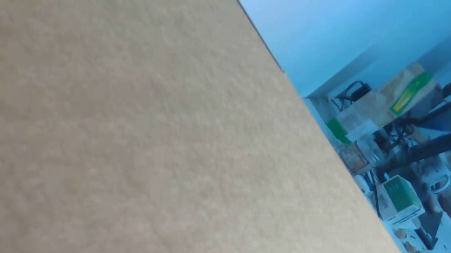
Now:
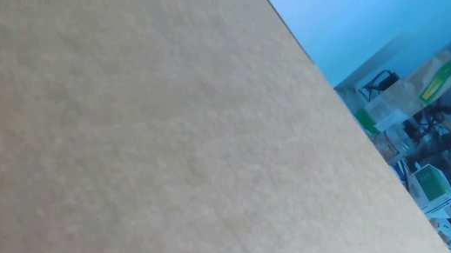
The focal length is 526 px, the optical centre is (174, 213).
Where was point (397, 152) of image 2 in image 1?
[367, 162]
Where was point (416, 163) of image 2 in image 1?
[385, 173]
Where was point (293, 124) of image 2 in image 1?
[254, 133]
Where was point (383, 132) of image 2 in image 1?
[354, 142]
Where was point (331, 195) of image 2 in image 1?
[290, 211]
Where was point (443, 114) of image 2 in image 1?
[413, 126]
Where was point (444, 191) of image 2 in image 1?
[412, 202]
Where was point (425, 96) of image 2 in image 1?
[396, 108]
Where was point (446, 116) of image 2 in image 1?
[415, 129]
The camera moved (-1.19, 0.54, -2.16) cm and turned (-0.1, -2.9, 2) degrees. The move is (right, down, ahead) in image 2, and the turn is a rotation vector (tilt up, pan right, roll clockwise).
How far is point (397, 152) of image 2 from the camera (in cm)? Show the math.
Match in image 1: (367, 162)
Lens distortion: small
Corrected for the turn = (367, 162) rotated by (0.1, 2.9, -2) degrees = (396, 153)
Shift in x = 396 - 397 = -1 px, too small to triangulate
Estimated depth ≈ 123.7 cm
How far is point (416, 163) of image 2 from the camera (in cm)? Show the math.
Match in image 1: (385, 173)
Lens distortion: small
Corrected for the turn = (385, 173) rotated by (0.1, 2.9, -2) degrees = (415, 163)
Shift in x = 415 - 416 = -1 px, too small to triangulate
Estimated depth ≈ 127.9 cm
